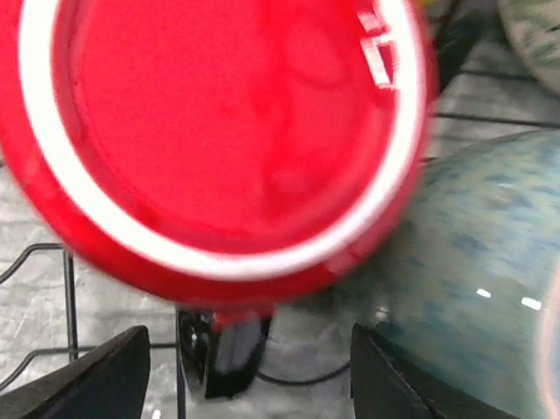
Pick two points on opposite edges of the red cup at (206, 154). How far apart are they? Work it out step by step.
Real size ≈ 7.3 cm
Opposite edges: (3, 154), (421, 154)
Size in the image = 421 − 3 = 418 px
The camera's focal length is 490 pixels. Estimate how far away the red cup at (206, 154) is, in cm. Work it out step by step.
Distance from the camera = focal length × real size ÷ size in the image = 490 × 7.3 ÷ 418 = 8.6 cm
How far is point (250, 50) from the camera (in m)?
0.084
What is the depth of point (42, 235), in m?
0.180
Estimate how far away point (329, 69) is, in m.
0.088
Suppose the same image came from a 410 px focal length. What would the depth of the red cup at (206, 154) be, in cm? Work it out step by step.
Distance from the camera = focal length × real size ÷ size in the image = 410 × 7.3 ÷ 418 = 7.2 cm
